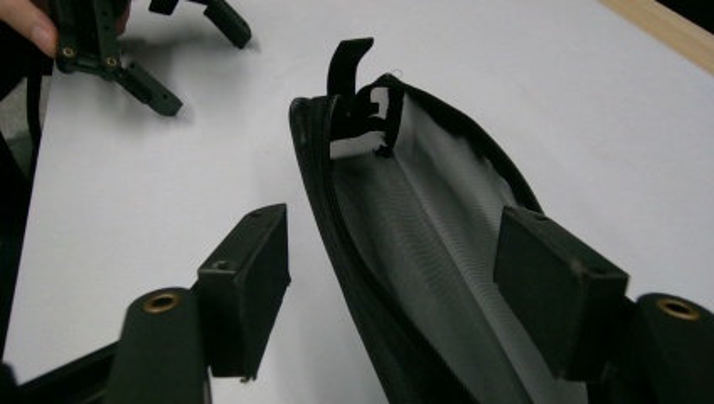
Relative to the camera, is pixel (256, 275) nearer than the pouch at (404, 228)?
yes

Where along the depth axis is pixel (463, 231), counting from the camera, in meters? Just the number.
0.207

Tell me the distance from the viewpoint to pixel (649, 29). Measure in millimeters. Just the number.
371

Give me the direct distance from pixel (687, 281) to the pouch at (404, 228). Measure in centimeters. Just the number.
15.6

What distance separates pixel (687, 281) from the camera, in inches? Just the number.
7.8

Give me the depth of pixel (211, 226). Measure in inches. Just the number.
8.7

